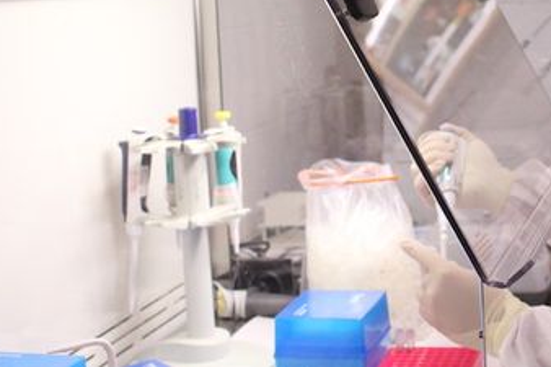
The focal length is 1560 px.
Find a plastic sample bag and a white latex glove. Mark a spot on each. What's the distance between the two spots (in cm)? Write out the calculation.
Plastic sample bag: pixel (361, 237), depth ≈ 206.4 cm
White latex glove: pixel (462, 300), depth ≈ 174.8 cm
Offset across the image ≈ 13.9 cm
Depth offset = 206.4 - 174.8 = 31.6 cm
Straight-line distance = √(offset across the image² + depth offset²) = √(13.9² + 31.6²) = 34.5 cm
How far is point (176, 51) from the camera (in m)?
2.161
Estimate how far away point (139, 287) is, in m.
2.059
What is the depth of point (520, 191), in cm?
185.0
